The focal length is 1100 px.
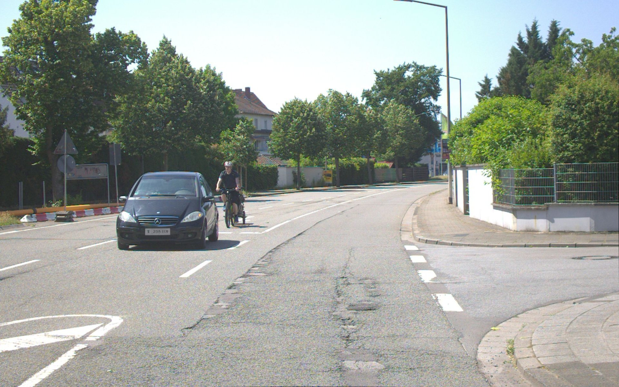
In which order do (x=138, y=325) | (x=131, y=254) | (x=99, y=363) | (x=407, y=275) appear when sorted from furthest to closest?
1. (x=131, y=254)
2. (x=407, y=275)
3. (x=138, y=325)
4. (x=99, y=363)

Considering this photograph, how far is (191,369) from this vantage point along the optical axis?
8810mm

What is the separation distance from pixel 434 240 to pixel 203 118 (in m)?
38.3

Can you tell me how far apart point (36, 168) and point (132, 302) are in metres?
44.4

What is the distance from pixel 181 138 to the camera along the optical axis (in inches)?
2429

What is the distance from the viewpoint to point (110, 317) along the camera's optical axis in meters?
11.8

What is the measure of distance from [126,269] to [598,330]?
30.3 ft

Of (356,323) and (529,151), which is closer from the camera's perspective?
(356,323)

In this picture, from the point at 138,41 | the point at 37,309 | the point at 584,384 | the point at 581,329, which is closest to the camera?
the point at 584,384

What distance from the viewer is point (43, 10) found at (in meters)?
50.0

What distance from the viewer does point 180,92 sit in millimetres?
61915

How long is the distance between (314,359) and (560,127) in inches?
644

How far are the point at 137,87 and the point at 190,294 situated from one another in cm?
4021

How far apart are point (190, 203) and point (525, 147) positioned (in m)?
9.18

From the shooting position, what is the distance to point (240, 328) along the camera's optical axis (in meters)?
11.0

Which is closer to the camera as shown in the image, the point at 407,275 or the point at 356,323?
the point at 356,323

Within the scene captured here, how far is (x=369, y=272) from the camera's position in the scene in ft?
54.8

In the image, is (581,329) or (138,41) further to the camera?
(138,41)

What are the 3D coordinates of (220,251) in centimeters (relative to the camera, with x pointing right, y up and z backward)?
(-171, -119, -2162)

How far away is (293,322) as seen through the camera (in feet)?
37.6

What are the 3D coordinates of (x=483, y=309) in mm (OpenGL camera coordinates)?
(1974, -1339, -12387)

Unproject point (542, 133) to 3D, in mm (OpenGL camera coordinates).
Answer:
(5950, 1419, -27944)

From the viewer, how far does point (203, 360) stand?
9.28 metres
